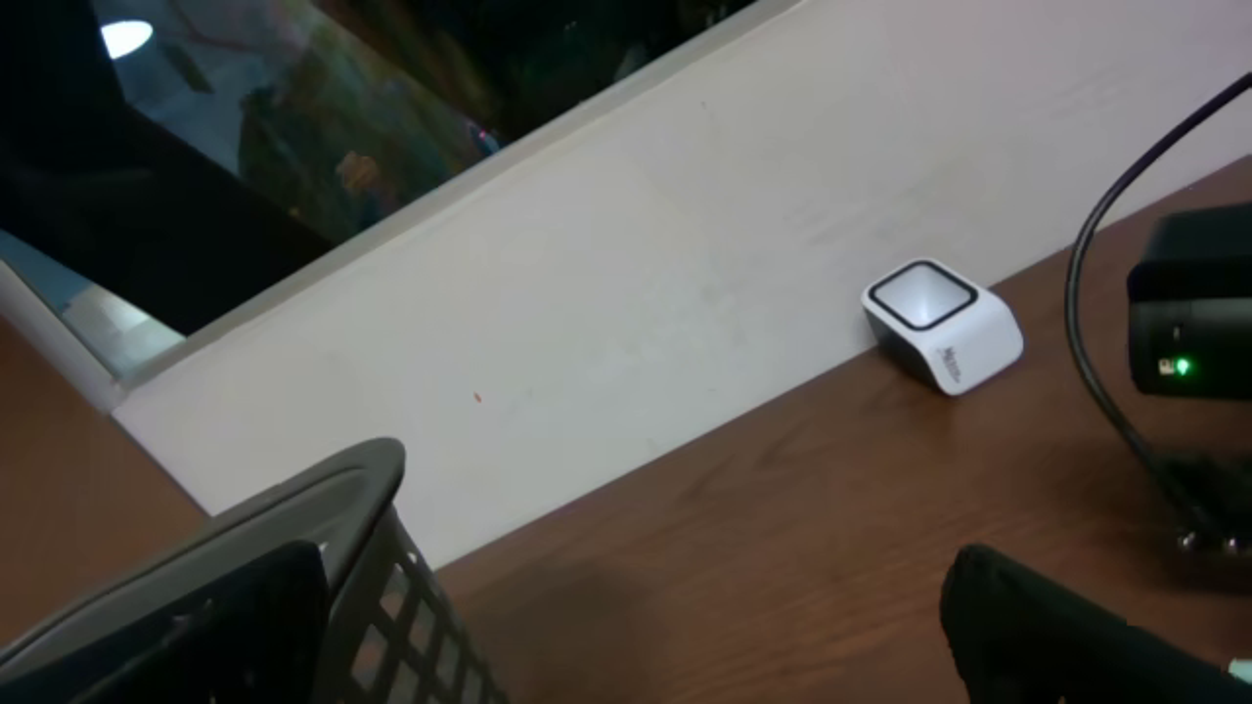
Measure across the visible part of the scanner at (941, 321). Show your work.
True span ≈ 13.4 cm
Edges: (906, 265), (979, 382)
Span in pixels = √((979 − 906)² + (382 − 265)²) = 138 px
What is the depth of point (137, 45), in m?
0.60
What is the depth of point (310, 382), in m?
0.69
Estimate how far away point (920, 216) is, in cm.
66.3
